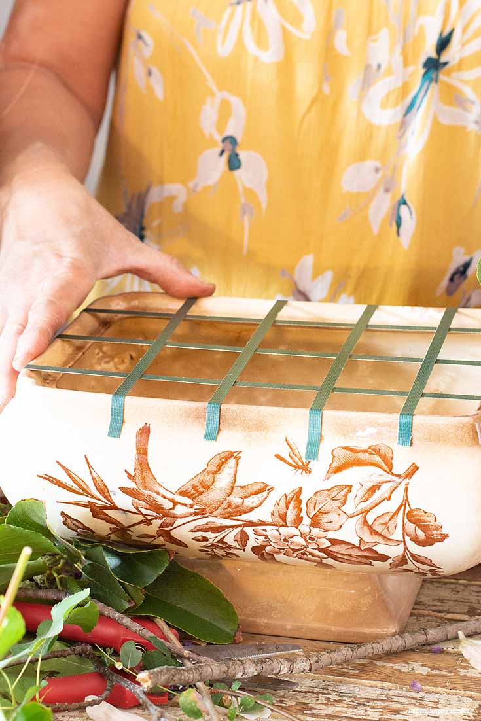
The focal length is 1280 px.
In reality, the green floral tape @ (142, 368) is 0.2 inches wide.
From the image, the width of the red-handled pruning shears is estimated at 1.8 inches.
